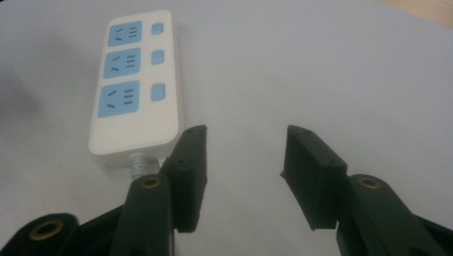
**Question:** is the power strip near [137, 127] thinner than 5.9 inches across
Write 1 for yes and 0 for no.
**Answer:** 1

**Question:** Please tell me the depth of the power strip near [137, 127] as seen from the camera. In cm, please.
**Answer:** about 18.0 centimetres

